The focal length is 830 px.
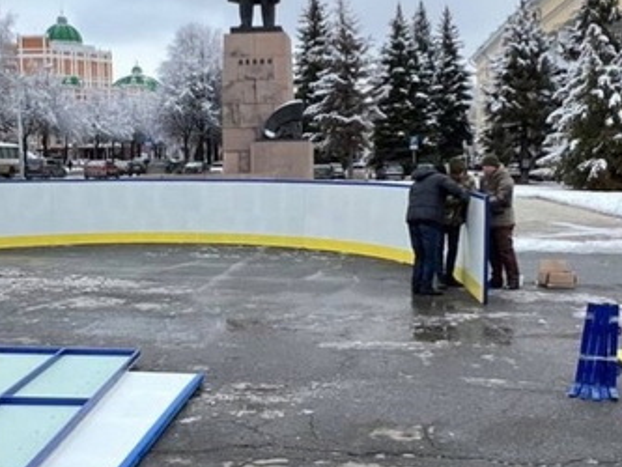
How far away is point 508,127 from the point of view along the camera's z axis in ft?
161

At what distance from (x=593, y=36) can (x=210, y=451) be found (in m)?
36.0

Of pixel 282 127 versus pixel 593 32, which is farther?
pixel 593 32

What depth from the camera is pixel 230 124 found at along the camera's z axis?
2036cm

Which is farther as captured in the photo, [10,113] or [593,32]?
[10,113]

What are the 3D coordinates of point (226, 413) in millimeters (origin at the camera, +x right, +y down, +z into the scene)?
(-598, 1280, 5896)

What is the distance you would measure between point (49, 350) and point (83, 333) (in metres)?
1.26

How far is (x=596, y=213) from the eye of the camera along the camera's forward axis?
1011 inches

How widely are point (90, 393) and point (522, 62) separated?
4636 centimetres

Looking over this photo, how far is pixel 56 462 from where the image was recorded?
485 cm

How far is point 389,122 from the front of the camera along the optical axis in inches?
1987

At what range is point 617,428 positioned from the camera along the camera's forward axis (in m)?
5.61

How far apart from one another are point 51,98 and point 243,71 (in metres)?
51.8

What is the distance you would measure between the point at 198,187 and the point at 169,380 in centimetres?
1096

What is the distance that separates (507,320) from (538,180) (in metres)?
41.7

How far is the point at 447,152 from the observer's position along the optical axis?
5388 cm

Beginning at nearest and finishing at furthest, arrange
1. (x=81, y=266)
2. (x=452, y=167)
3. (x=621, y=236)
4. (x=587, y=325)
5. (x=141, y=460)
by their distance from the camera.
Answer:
(x=141, y=460), (x=587, y=325), (x=452, y=167), (x=81, y=266), (x=621, y=236)

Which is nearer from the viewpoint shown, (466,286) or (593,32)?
(466,286)

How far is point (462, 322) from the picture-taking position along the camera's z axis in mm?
9078

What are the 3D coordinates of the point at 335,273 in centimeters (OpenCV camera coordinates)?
(38, 62, 1289)

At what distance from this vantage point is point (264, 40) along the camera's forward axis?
20125 mm

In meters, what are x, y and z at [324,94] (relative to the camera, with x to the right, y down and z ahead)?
(0.80, -8.54, 50.56)

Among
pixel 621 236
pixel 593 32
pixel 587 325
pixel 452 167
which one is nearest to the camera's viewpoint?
pixel 587 325
